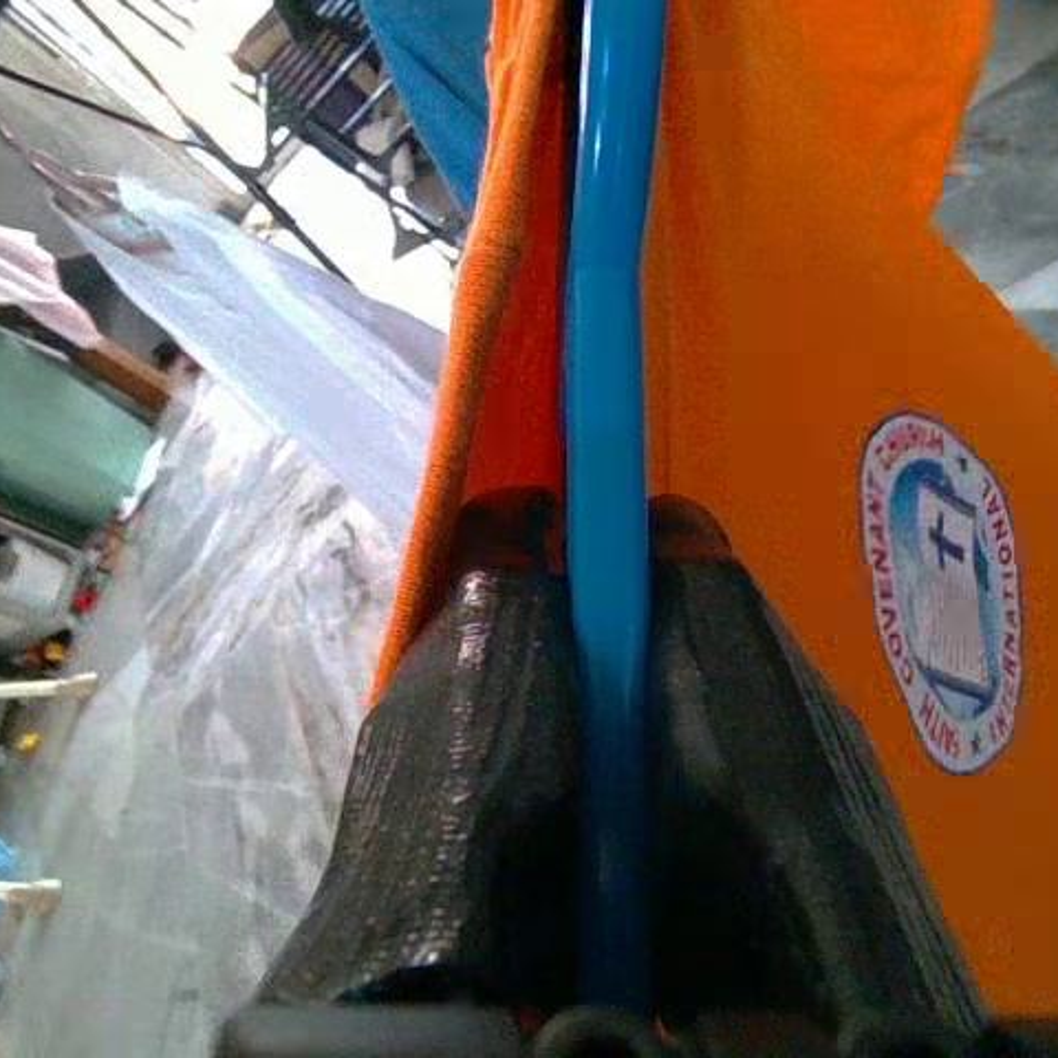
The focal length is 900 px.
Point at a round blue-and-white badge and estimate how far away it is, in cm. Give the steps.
Position in the image: (944, 591)
Edge pixels: (925, 415), (964, 775)
Span in the image = √((964 − 925)² + (775 − 415)²) = 362 px
Physical span ≈ 6.7 cm
Distance from the camera = focal length × physical span / span in the image = 900 × 6.7 / 362 = 16.7 cm
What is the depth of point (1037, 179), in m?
0.958
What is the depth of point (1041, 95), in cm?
99.7
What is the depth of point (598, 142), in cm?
8.4
